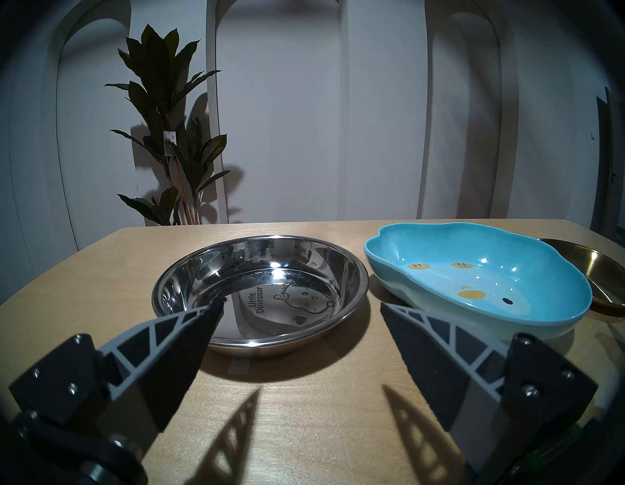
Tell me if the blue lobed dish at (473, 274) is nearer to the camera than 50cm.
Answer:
Yes
